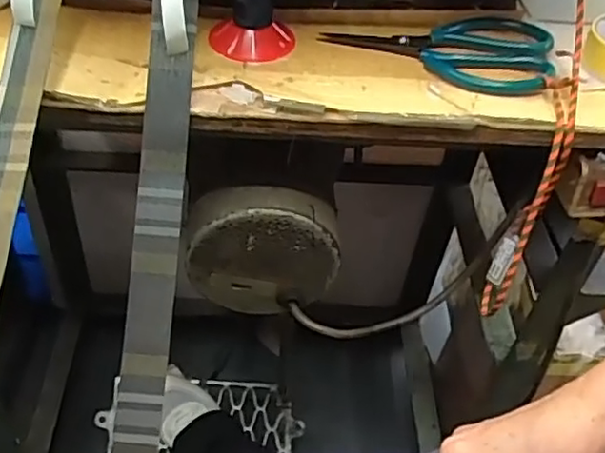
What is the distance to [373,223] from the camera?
110.5 centimetres

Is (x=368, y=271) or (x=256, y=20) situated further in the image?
(x=368, y=271)

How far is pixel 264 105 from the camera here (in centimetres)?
44.9

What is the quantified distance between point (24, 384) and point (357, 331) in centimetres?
70.7

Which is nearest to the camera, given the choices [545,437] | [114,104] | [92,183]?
[545,437]

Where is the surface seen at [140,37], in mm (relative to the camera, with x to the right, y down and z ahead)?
(-129, -150, 503)

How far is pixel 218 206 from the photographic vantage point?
0.549m

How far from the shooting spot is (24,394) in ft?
3.394

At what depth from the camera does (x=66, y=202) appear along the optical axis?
3.470 ft

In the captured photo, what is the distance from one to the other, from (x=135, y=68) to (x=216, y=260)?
7.08 inches

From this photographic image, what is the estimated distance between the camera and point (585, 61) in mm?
493

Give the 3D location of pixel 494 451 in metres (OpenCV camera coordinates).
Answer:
(0.097, 0.114, 0.327)

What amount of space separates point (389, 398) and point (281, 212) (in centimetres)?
86.8

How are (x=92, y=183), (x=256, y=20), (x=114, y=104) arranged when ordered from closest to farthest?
(x=114, y=104) → (x=256, y=20) → (x=92, y=183)

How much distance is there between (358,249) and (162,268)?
737 millimetres

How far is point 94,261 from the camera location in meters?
1.158

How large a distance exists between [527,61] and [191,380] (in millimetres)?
721

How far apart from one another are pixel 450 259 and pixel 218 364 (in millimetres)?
519

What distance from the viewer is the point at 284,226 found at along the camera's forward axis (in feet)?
1.771

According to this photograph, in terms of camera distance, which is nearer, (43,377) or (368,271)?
(43,377)

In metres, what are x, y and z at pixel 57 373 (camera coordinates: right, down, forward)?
(-0.436, 0.262, 1.103)

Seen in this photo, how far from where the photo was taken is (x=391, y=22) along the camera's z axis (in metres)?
0.550

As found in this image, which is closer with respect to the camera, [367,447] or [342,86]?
[342,86]
